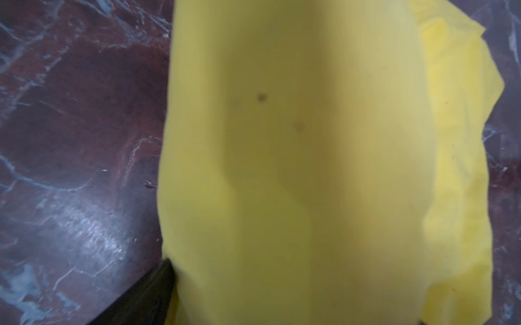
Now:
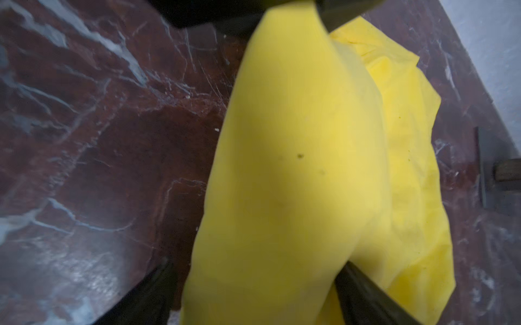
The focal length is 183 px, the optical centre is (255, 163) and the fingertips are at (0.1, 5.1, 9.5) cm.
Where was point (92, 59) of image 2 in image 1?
out of view
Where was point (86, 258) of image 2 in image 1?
[28, 219]
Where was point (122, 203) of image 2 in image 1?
[75, 159]
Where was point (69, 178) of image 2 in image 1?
[8, 122]
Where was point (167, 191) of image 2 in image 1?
[133, 150]
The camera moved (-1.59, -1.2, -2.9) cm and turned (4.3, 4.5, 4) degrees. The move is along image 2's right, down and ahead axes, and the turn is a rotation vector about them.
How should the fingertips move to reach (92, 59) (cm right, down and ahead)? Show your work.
Same point in image 1: out of view, so can't triangulate
Estimated depth ≈ 11.7 cm
Right of the camera ≈ -10.5 cm
Down from the camera ≈ -6.2 cm
From the fingertips = (right, down, depth) - fingertips = (-10.5, -6.2, 11.7) - (0.1, 5.1, 9.5) = (-10.6, -11.3, 2.2) cm
Between the fingers? no
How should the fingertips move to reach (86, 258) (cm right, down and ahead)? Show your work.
Same point in image 1: (28, 219)
Lens distortion: small
Without the rotation = (28, 219) rotated by (-4.3, -4.5, -4) degrees = (-15, 261)
Shift in x = -15 - 86 = -101 px
Pixels from centre = -15 - 255 = -270 px
Depth = (focal length * move right - pixels from centre * move ahead) / shift = (183 * (-1.59) - (-270) * (-2.9)) / (-101) = (-290.97 - 783) / (-101) = -1073.97 / (-101) = 10.6 cm
Right of the camera ≈ -9.8 cm
Down from the camera ≈ 5.2 cm
From the fingertips = (right, down, depth) - fingertips = (-9.8, 5.2, 10.6) - (0.1, 5.1, 9.5) = (-9.9, 0.1, 1.1) cm
Between the fingers? no
